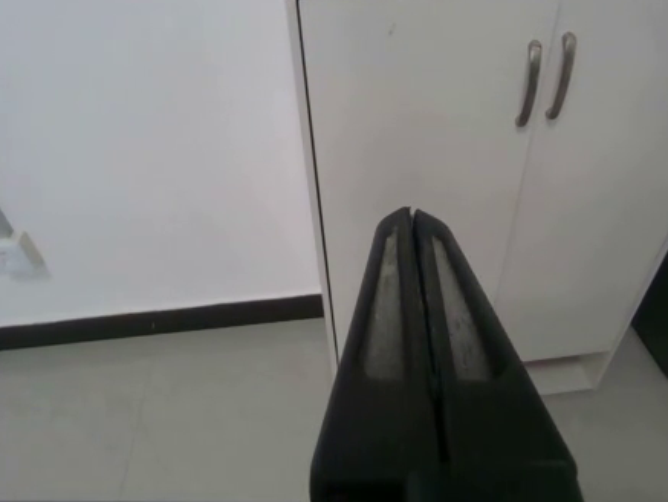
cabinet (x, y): x=497, y=166
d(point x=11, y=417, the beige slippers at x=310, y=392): not visible
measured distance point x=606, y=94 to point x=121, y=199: 71 centimetres
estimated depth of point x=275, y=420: 90 centimetres
